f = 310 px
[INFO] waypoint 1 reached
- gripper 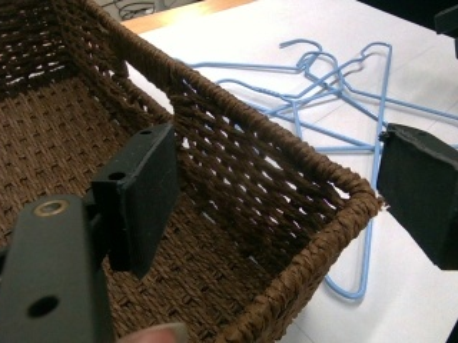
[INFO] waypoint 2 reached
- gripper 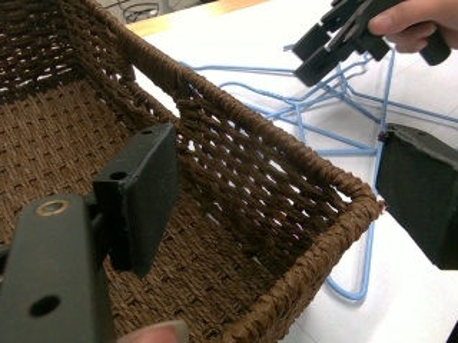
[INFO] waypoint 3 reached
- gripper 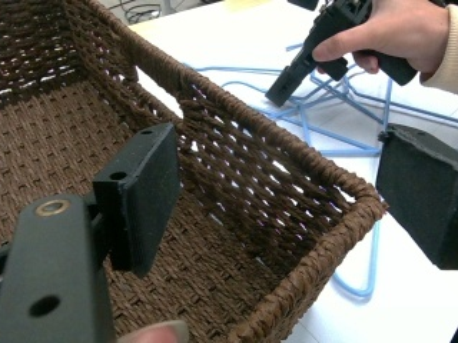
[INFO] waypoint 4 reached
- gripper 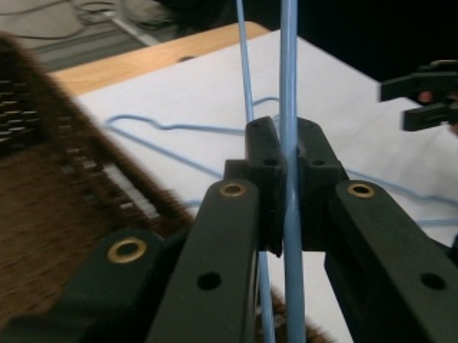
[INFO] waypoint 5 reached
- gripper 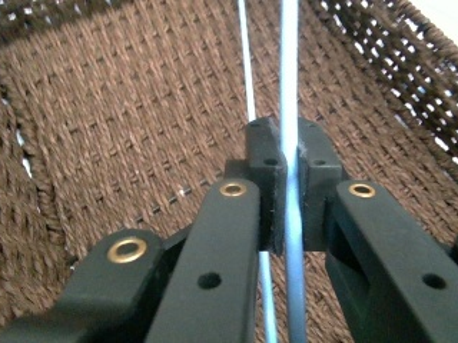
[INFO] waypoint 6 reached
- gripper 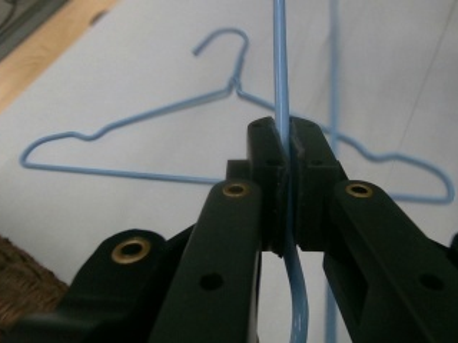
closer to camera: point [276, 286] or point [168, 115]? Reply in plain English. Checking point [276, 286] against point [168, 115], the one with less depth is point [276, 286].
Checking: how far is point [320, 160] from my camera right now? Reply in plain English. The z-distance from the camera to point [320, 160] is 8.7 cm.
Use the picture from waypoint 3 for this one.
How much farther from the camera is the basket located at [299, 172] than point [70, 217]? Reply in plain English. Taking point [70, 217] as the reference, the basket located at [299, 172] is farther away by 8.4 cm.
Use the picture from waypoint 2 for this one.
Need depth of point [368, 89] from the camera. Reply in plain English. Relative to the camera, point [368, 89] sits at a depth of 39.4 cm.
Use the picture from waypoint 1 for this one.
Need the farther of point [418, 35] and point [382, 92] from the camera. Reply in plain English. Measured from the camera, the farther of point [418, 35] and point [382, 92] is point [418, 35].
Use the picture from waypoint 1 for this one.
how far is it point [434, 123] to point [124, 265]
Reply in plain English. From point [434, 123] to point [124, 265] it is 37.9 cm.
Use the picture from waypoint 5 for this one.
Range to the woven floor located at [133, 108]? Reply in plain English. The woven floor located at [133, 108] lies at roughly 22.2 cm from the camera.
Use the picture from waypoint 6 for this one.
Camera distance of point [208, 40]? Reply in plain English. Looking through the camera, point [208, 40] is about 36.2 cm away.
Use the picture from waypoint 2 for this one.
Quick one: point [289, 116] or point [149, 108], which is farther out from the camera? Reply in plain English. Seen from the camera, of point [149, 108] and point [289, 116] the further one is point [289, 116].
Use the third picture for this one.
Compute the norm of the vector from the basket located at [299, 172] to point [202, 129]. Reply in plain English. The distance from the basket located at [299, 172] to point [202, 129] is 8.7 cm.
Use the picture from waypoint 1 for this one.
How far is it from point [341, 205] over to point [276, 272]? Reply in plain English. Between point [341, 205] and point [276, 272], the distance is 10.4 cm.
